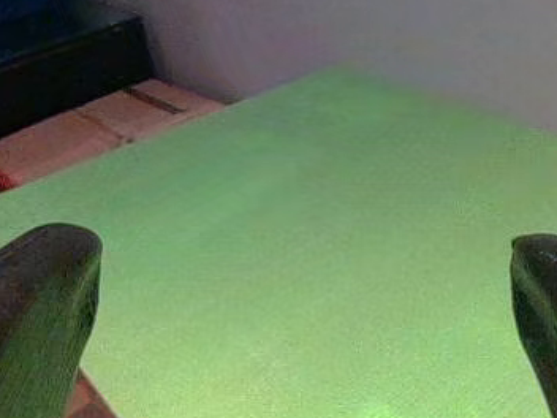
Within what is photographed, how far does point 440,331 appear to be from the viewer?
0.386m

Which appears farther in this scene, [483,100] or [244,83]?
[244,83]

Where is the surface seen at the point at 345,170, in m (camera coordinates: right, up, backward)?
(0.058, 0.033, -0.555)

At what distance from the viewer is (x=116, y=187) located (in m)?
0.558

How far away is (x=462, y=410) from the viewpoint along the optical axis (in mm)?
337

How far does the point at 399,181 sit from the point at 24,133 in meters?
0.592

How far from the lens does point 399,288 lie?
420 mm

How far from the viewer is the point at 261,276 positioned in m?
0.440

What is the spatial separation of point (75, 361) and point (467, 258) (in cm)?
38.4

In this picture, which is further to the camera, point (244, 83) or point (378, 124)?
point (244, 83)

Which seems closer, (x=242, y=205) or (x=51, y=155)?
(x=242, y=205)

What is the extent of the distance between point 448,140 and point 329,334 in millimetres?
268

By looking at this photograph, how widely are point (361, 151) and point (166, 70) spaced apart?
0.537m

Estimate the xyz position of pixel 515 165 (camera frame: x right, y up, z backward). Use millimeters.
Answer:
(199, 36, -540)

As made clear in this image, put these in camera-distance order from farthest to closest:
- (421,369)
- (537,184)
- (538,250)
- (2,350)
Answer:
(537,184) > (421,369) > (538,250) > (2,350)

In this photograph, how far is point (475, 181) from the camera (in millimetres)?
524

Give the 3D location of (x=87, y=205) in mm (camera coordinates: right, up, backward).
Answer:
(-162, 3, -537)

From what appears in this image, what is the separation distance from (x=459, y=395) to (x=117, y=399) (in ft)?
0.616

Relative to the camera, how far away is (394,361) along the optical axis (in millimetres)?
368

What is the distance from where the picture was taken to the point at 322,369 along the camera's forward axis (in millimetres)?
367

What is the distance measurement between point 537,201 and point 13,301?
1.570 feet

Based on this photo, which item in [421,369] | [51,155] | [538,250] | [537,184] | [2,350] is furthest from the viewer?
[51,155]

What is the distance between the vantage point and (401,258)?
0.447 metres
